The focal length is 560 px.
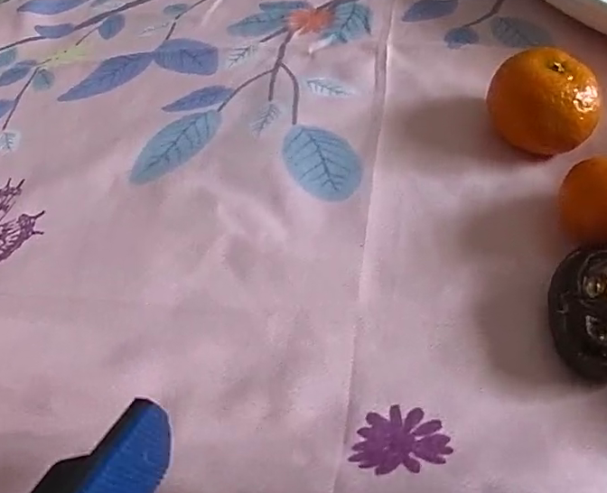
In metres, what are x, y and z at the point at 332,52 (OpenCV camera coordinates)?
(0.012, -0.093, 0.256)

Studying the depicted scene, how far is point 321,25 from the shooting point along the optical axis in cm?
27.2

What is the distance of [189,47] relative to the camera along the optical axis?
28.0cm

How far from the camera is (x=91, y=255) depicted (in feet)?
0.653

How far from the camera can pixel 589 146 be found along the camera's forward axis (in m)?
0.198

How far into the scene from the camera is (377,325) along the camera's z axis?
0.546 feet

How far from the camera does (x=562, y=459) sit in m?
0.130

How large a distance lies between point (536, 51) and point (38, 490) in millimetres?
210

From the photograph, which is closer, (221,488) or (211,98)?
(221,488)

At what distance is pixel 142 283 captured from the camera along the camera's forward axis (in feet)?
0.615

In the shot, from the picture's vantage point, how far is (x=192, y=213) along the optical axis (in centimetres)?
20.4

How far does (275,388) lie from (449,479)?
56 millimetres

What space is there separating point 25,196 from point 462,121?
191 mm

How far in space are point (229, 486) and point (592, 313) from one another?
0.111 m

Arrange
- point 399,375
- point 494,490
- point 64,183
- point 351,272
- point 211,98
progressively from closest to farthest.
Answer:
point 494,490, point 399,375, point 351,272, point 64,183, point 211,98

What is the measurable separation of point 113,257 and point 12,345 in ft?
0.166

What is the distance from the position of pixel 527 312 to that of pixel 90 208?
16.8cm

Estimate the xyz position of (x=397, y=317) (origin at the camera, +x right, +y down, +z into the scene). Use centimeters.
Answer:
(2.9, 2.2, 16.7)

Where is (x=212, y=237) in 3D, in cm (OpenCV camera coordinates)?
(-3.2, -0.3, 19.6)

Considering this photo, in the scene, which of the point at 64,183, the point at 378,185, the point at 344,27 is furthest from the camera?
the point at 344,27

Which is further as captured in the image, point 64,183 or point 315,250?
point 64,183

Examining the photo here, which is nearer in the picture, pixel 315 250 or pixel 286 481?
pixel 286 481

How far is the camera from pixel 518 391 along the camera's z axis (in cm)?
14.6
